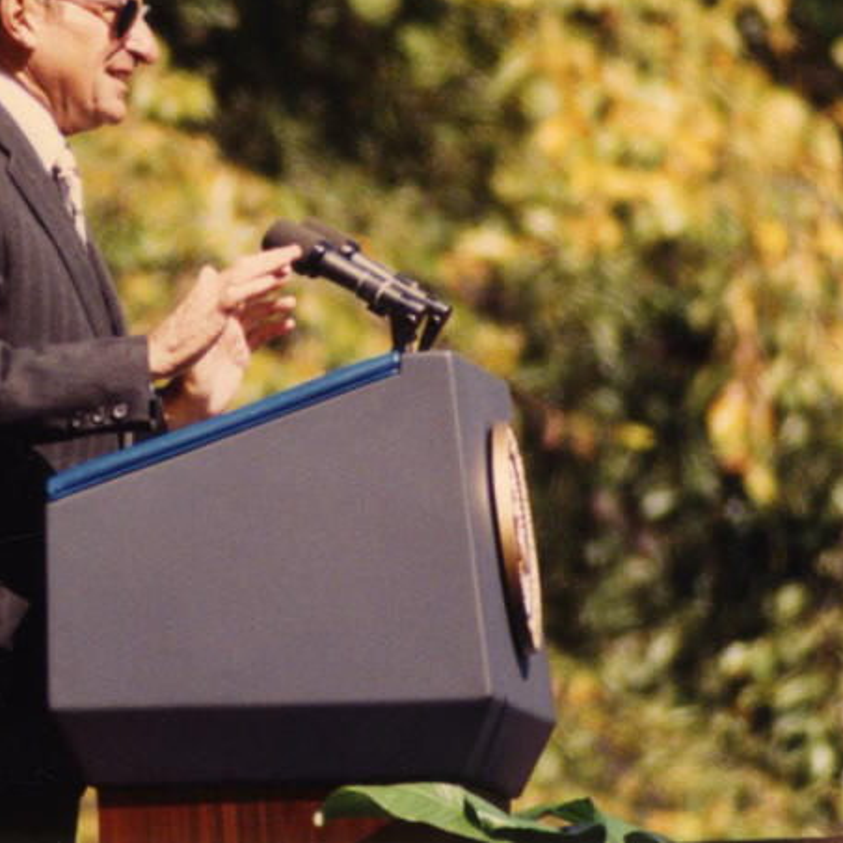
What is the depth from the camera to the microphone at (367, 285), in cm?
1171.7
